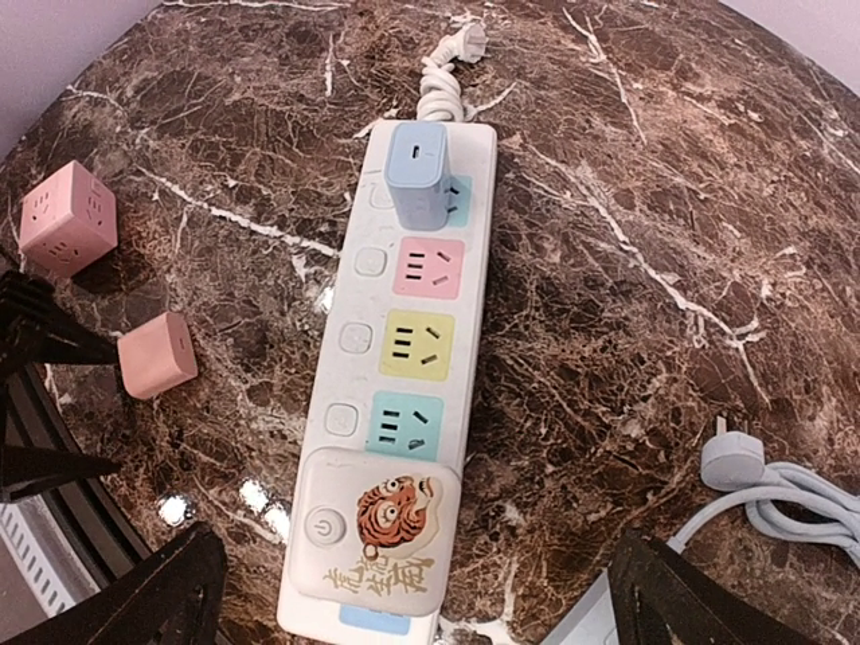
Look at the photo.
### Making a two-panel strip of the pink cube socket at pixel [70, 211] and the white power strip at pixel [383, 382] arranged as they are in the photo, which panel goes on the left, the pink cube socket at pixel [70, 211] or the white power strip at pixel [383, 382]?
the pink cube socket

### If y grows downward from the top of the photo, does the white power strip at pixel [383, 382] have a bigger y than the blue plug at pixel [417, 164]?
yes

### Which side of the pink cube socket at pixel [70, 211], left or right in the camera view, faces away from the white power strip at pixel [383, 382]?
left

